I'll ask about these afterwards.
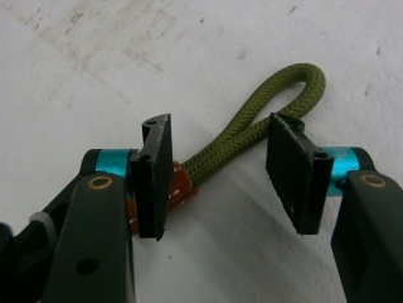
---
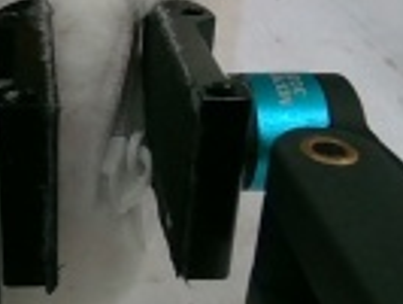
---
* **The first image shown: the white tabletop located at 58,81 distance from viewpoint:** 6.0 in
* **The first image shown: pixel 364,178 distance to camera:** 2.6 in
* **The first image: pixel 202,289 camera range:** 4.0 in
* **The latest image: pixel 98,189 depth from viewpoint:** 4.1 in
